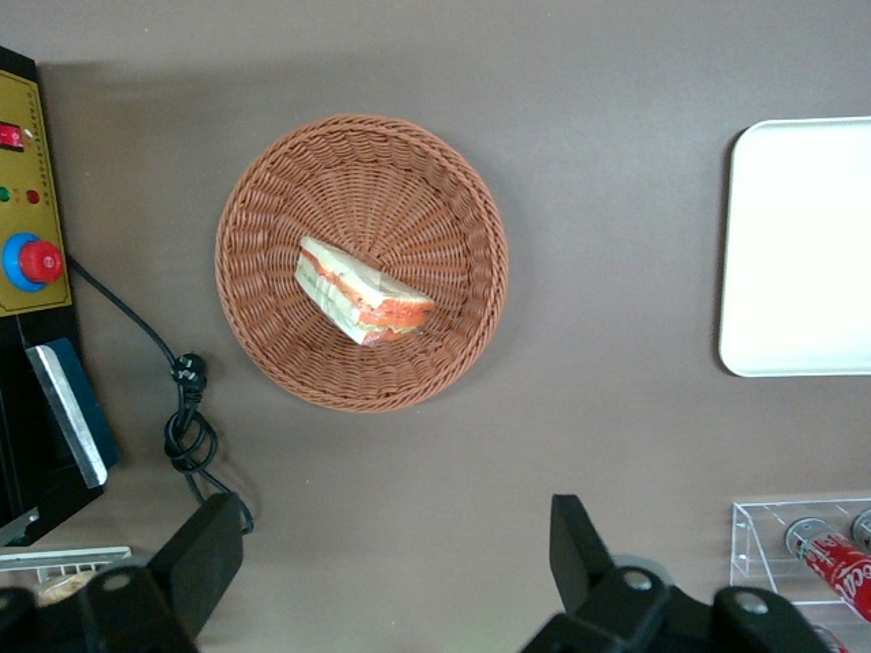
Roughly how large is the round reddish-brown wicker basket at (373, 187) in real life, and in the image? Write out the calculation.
Real size ≈ 29.2 cm
Opposite edges: (362, 116), (362, 411)
Size in pixels = 411 - 116 = 295 px
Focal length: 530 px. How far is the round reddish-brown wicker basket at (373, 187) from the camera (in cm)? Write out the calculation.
Distance from the camera = focal length * real size / size in pixels = 530 * 29.2 / 295 = 52.5 cm
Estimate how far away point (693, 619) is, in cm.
9.9
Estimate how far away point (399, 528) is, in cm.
63.2
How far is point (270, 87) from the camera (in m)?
0.546
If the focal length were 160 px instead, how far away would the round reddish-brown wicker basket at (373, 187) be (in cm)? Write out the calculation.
Distance from the camera = focal length * real size / size in pixels = 160 * 29.2 / 295 = 15.8 cm
